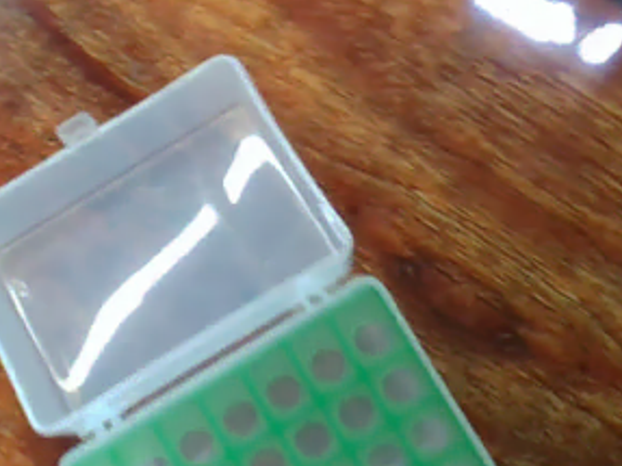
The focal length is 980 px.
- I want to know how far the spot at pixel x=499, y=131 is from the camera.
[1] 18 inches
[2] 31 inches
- [1]
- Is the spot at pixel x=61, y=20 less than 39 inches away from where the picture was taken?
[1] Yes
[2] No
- [1]
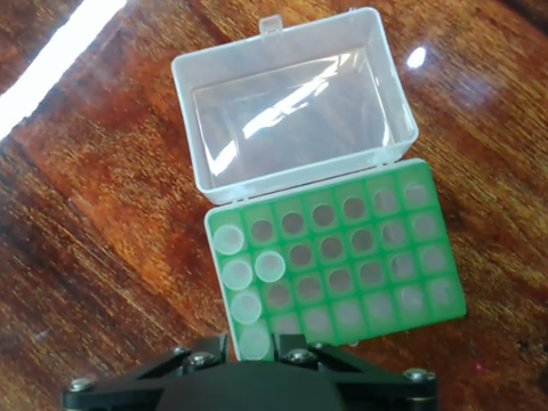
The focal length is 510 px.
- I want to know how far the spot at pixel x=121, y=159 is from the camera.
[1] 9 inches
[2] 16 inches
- [2]
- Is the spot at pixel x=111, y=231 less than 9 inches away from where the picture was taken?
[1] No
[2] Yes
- [1]
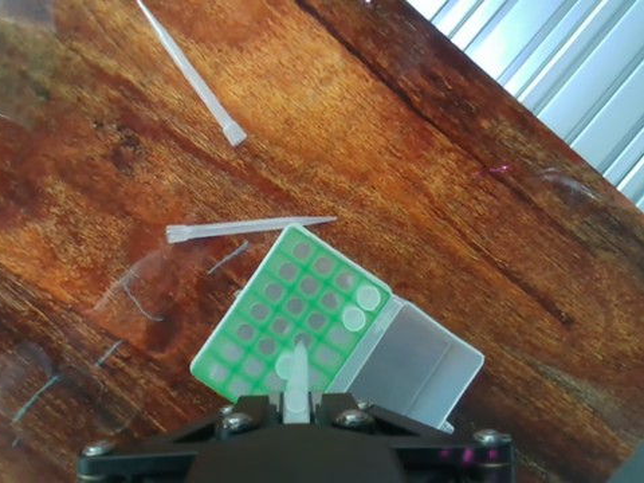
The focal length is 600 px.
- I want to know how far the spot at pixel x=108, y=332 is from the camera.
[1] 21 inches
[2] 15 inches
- [1]
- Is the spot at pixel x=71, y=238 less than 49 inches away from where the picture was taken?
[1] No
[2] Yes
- [2]
